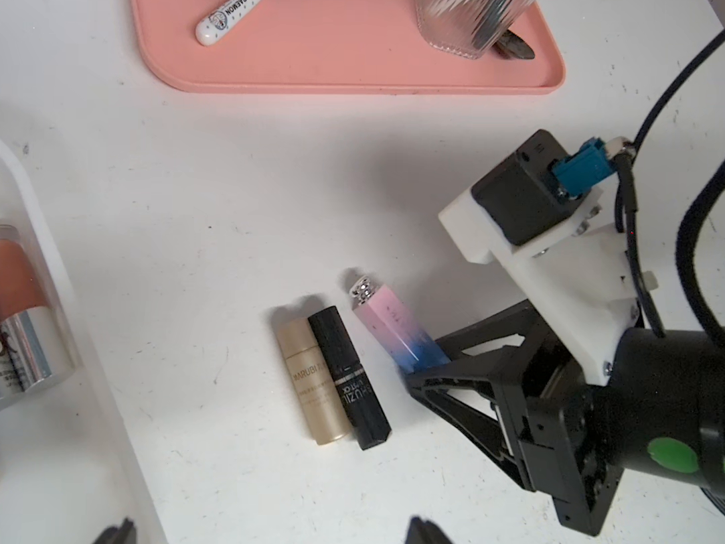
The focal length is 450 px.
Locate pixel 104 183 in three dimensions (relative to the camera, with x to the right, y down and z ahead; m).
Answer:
(-0.149, -0.048, 0.238)

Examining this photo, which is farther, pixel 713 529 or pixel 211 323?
pixel 713 529

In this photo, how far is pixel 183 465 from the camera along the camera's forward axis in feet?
0.696

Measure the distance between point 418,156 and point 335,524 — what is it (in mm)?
246

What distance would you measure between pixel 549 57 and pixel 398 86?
0.608 ft

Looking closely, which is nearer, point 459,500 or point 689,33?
point 459,500

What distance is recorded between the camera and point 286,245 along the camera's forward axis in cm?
28.2

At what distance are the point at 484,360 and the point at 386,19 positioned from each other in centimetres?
28.4

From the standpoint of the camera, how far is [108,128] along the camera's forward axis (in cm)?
24.9

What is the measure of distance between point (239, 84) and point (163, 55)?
5.2 centimetres

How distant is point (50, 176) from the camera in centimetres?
22.4

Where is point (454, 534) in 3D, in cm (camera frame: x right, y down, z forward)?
(5.0, 14.3, 27.4)

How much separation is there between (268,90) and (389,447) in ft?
0.764

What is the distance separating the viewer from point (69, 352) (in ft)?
0.622

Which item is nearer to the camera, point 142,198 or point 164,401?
point 164,401

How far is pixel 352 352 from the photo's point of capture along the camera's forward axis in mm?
259

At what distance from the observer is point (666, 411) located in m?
0.198

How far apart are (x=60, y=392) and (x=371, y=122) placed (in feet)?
0.880

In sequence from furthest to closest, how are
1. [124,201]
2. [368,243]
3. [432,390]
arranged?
[368,243] → [432,390] → [124,201]

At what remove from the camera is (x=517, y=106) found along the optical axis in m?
0.437

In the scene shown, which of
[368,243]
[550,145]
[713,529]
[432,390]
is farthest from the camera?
[713,529]

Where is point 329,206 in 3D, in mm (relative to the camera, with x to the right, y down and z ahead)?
(-25, -41, 307)

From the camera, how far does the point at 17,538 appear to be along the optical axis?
0.549 ft
